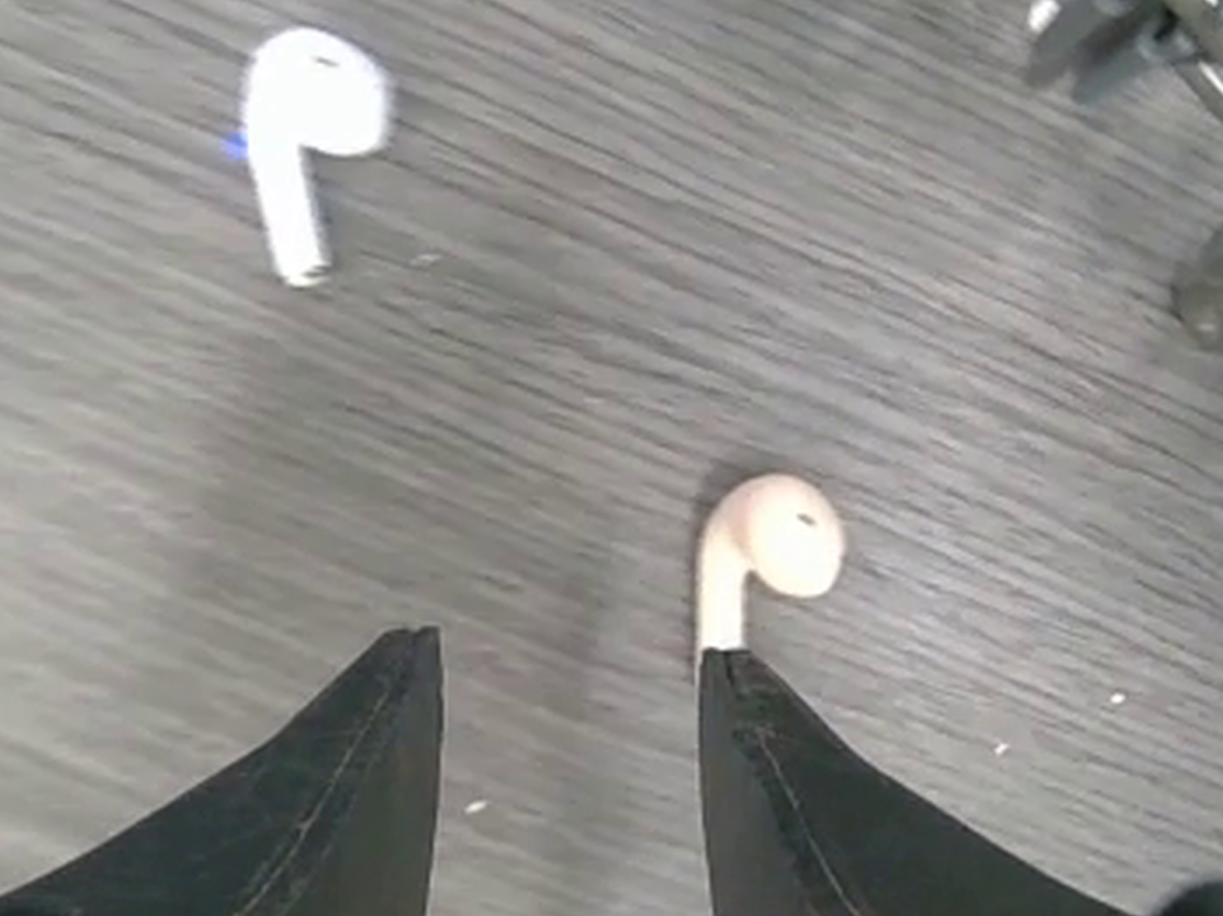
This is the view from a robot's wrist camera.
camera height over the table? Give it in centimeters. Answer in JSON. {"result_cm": 18.7}
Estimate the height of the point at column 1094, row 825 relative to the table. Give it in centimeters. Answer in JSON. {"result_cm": 0.0}
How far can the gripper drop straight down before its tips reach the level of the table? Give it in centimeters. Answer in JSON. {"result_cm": 4.0}
